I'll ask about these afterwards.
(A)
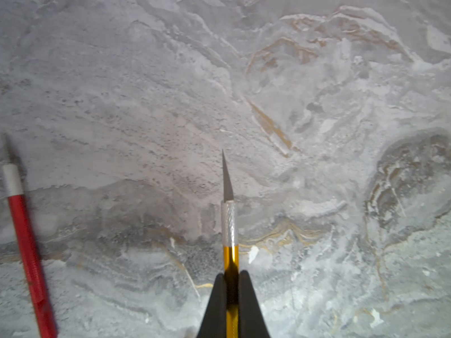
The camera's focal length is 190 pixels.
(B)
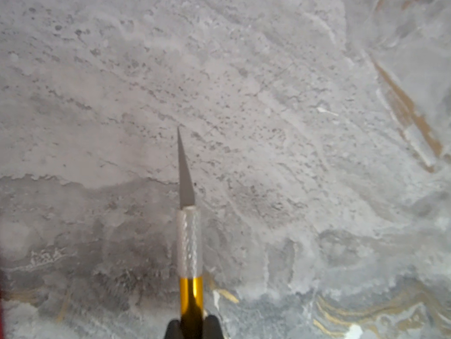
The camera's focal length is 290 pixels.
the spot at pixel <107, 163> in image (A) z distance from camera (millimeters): 141
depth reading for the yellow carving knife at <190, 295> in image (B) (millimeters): 97
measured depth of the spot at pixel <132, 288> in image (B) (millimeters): 118
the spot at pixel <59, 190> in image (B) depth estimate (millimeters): 112
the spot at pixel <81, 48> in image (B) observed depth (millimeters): 113
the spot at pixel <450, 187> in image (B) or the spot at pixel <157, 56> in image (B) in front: spot at pixel <157, 56> in image (B)
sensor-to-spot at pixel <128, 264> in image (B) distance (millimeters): 118
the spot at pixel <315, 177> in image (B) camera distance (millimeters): 132
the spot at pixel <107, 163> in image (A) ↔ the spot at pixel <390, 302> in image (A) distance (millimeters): 250
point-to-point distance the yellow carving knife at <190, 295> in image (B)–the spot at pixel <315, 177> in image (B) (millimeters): 71
